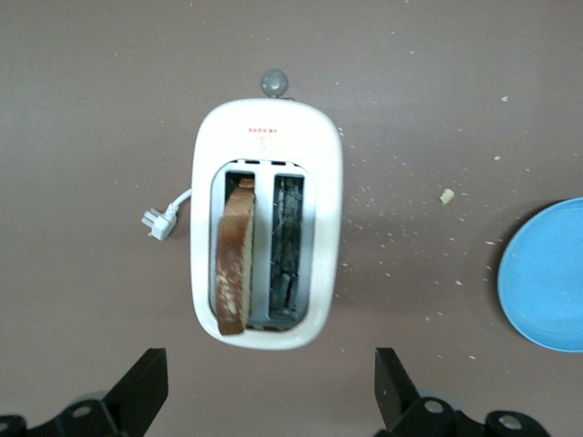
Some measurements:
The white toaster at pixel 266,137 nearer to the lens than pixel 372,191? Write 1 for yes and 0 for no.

1

